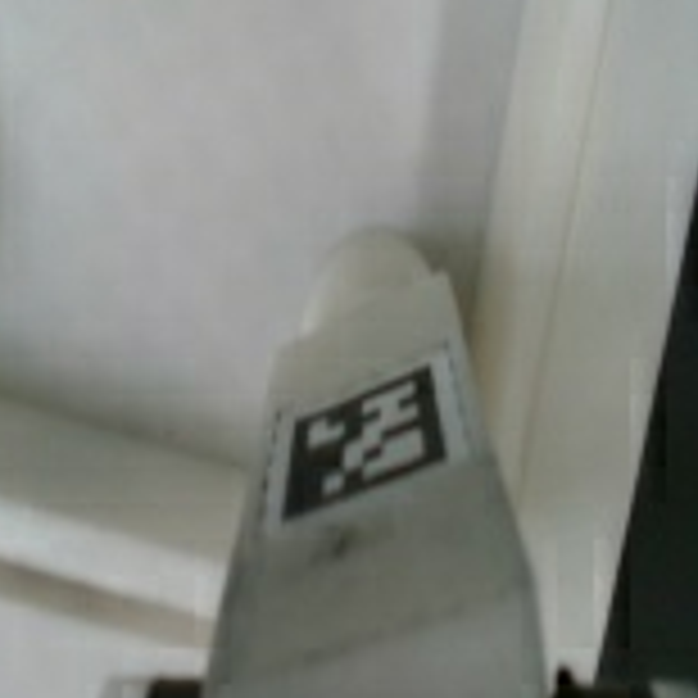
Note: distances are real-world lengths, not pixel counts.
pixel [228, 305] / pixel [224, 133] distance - 20 millimeters.
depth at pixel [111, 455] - 142 millimeters.
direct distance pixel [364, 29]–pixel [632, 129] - 50 millimeters.
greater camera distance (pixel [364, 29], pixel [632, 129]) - Pixel [364, 29].
